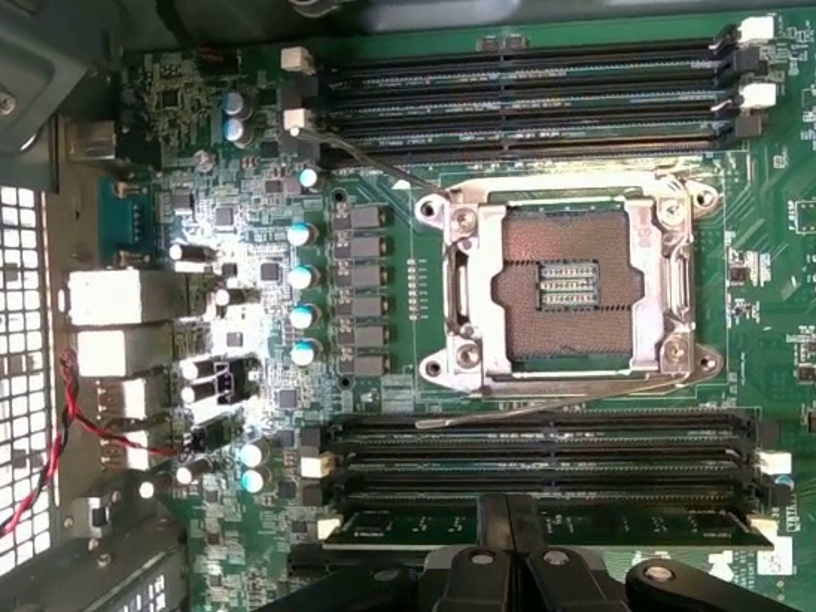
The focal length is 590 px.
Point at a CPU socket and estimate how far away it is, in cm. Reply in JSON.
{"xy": [571, 297], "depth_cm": 20.2}
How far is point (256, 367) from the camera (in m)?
0.214
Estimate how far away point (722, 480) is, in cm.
19.5
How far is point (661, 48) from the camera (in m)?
0.195
